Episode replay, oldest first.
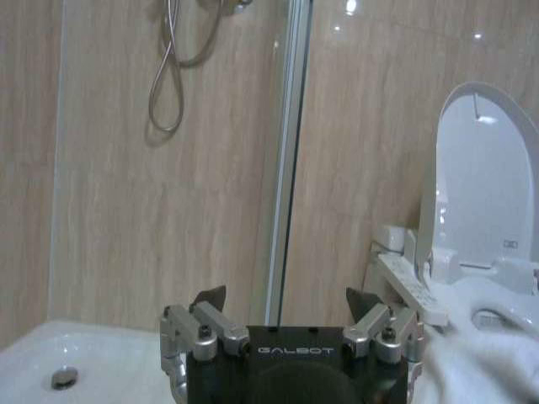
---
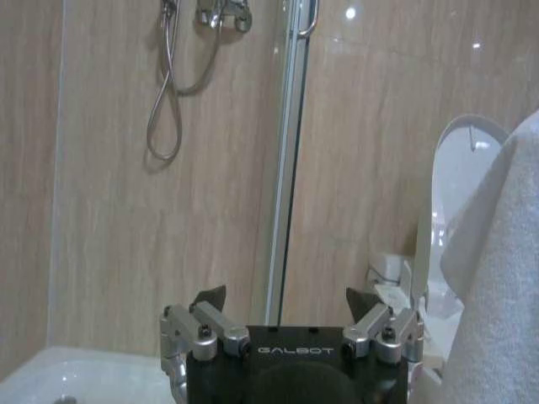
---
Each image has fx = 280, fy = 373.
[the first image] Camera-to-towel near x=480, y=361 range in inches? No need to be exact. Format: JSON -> {"answer_in": 24}
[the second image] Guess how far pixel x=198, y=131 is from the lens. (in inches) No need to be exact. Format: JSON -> {"answer_in": 42}
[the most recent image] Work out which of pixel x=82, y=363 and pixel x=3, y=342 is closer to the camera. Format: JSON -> {"answer": "pixel x=3, y=342"}
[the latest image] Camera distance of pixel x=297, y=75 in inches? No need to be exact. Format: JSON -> {"answer_in": 27}
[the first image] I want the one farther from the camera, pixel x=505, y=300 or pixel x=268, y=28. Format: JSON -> {"answer": "pixel x=268, y=28"}
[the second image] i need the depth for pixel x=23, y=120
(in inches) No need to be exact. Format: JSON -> {"answer_in": 34}
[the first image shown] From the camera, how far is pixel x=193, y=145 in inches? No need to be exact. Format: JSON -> {"answer_in": 41}
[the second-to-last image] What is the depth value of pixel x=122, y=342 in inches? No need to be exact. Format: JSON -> {"answer_in": 40}
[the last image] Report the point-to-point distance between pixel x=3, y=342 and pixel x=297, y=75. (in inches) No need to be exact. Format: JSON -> {"answer_in": 42}
